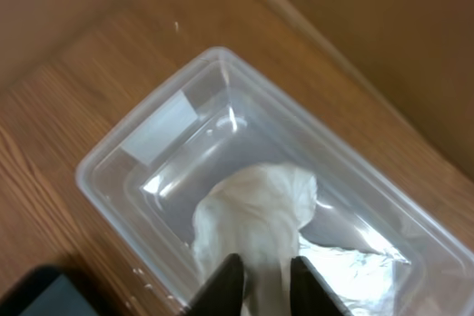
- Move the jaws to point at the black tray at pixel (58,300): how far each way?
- Left 0.232 metres / down 0.205 metres.
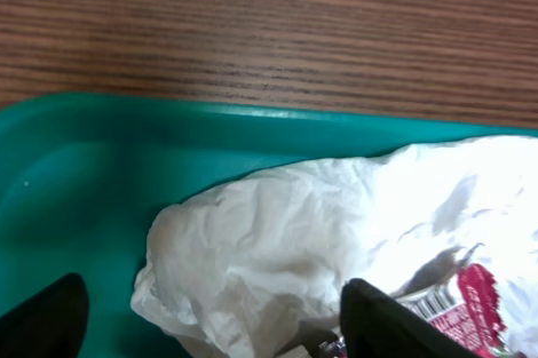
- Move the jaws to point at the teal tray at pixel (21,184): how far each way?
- Left 0.062 metres / up 0.013 metres.
